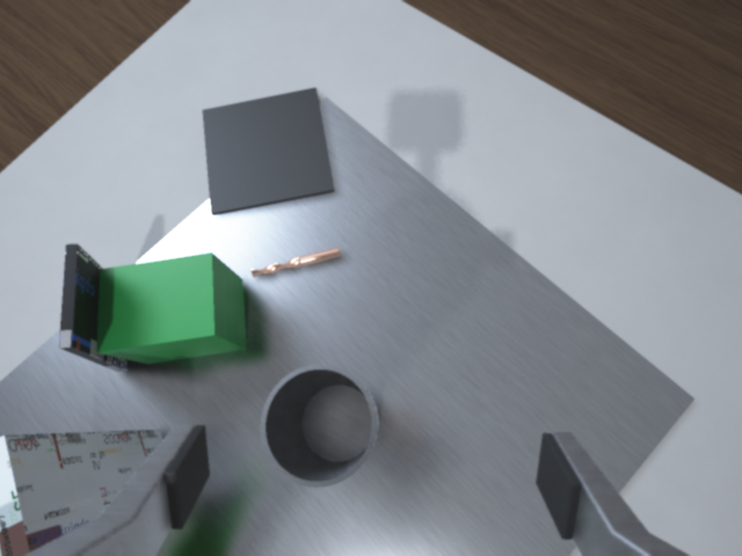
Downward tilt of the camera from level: 72 degrees
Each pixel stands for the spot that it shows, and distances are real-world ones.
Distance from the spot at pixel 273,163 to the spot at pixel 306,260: 0.090 m
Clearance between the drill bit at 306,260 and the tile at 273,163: 0.049 m
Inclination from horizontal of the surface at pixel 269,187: 0 degrees
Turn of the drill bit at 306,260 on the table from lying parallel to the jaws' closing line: 15 degrees
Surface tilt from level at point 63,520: 90 degrees
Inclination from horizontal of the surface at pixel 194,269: 0 degrees
